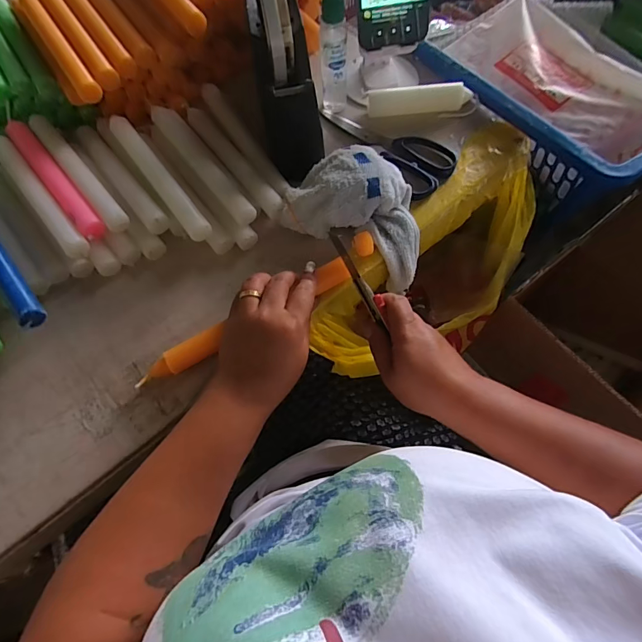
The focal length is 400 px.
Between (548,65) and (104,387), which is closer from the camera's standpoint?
(104,387)

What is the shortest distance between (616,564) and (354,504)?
124 mm

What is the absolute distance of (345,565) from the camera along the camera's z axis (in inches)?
8.08

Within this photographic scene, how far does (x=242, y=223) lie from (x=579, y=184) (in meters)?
0.382

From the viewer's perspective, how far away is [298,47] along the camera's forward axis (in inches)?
15.81

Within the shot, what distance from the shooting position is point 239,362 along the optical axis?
31.3 centimetres

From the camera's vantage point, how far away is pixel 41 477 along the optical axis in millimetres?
341

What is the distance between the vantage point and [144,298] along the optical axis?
397 millimetres

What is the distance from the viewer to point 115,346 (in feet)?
1.245

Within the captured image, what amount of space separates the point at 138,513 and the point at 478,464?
0.768 ft

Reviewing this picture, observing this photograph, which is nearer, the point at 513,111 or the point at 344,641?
the point at 344,641

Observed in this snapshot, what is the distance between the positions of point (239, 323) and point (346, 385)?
0.708 feet

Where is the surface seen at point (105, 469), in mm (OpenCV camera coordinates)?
(-187, 129, 344)

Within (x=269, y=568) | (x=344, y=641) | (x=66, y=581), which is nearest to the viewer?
(x=344, y=641)

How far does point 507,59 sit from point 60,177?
580 mm

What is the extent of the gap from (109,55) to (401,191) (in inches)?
13.53

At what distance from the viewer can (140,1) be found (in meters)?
0.457

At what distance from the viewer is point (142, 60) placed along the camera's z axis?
430mm

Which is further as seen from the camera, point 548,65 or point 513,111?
point 548,65

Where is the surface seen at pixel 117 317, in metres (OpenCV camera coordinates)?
(-0.201, -0.003, 0.391)

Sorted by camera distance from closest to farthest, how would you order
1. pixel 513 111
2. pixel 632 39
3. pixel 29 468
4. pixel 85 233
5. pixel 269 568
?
pixel 269 568
pixel 29 468
pixel 85 233
pixel 513 111
pixel 632 39

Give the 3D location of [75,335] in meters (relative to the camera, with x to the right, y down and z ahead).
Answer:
(-0.240, 0.014, 0.387)

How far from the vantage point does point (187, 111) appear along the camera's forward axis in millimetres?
480
